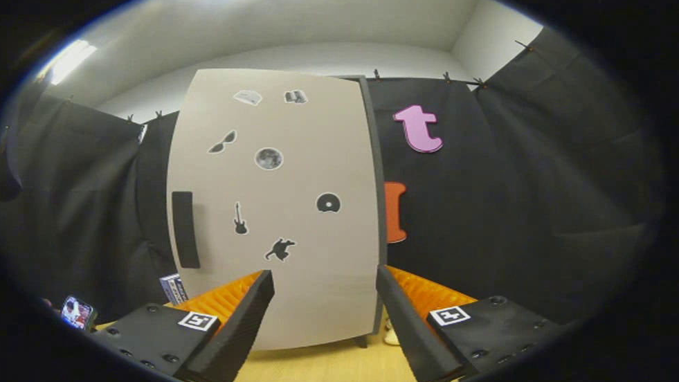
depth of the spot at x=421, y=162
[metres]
Around 0.955 m.
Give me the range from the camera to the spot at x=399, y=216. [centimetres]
That's 92.3 cm.
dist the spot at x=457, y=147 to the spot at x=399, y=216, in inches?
About 18.6 in apart.
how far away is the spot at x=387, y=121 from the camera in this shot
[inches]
Depth: 39.5 in.
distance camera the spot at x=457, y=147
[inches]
I'd estimate 37.7 in.
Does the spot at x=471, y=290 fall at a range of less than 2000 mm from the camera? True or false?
true
